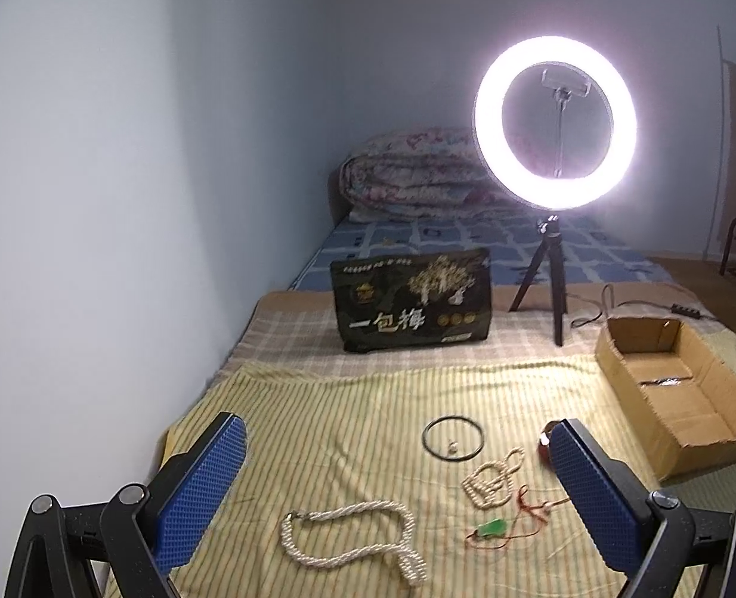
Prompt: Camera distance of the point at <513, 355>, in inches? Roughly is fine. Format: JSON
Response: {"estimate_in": 20}

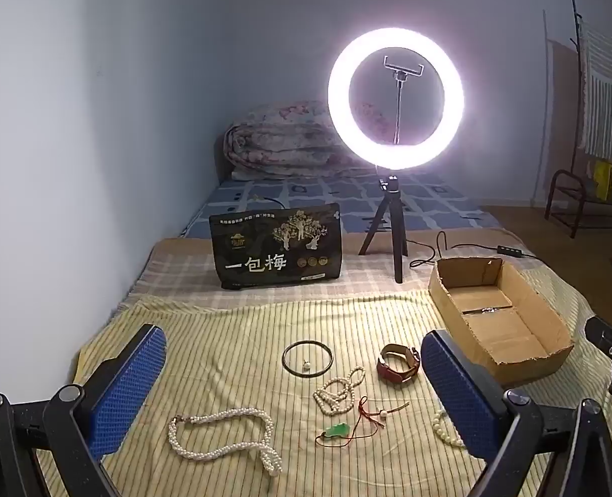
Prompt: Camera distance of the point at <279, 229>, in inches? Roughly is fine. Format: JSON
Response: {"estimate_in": 22}

